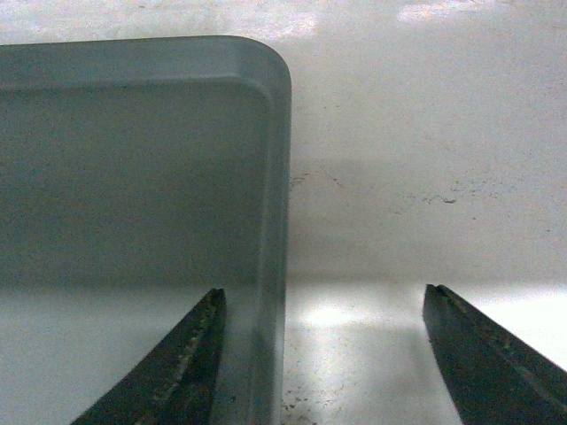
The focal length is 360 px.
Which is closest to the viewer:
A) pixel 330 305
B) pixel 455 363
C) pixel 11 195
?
pixel 455 363

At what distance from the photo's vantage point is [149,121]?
0.148 metres

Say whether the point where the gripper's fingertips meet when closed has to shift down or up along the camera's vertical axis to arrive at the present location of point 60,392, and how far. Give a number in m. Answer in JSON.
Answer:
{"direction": "down", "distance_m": 0.024}

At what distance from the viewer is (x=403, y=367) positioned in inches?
3.77

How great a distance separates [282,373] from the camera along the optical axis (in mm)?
93

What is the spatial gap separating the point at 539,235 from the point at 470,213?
22 millimetres

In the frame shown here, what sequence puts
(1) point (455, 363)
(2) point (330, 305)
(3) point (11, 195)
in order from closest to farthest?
1. (1) point (455, 363)
2. (2) point (330, 305)
3. (3) point (11, 195)

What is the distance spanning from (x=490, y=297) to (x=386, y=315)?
0.102ft

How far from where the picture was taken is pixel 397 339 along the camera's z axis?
0.328 ft

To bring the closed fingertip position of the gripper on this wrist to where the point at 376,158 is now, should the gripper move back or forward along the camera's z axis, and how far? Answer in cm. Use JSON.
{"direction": "forward", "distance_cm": 3.3}

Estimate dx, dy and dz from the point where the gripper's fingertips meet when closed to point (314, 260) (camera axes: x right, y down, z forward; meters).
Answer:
(-0.002, -0.010, 0.011)

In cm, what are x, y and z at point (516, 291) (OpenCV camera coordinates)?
(6.7, 2.2, 10.5)

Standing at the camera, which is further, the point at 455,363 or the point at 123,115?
the point at 123,115

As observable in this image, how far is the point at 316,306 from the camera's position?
105 mm

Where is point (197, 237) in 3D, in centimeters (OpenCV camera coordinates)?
(-3.1, 0.6, 11.7)

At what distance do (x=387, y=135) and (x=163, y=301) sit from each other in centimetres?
10.3

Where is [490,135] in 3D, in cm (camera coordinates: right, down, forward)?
(7.9, -3.3, 14.1)

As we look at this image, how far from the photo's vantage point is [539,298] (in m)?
0.105

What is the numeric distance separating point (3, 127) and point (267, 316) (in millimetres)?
147

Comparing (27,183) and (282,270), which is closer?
(282,270)

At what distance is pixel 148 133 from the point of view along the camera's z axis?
14.5cm

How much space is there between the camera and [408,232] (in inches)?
4.64

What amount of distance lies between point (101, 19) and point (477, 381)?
238 mm

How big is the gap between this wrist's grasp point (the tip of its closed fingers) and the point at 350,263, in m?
0.017

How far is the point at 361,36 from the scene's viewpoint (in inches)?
7.10

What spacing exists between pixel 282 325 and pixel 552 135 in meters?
0.128

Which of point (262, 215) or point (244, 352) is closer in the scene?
point (244, 352)
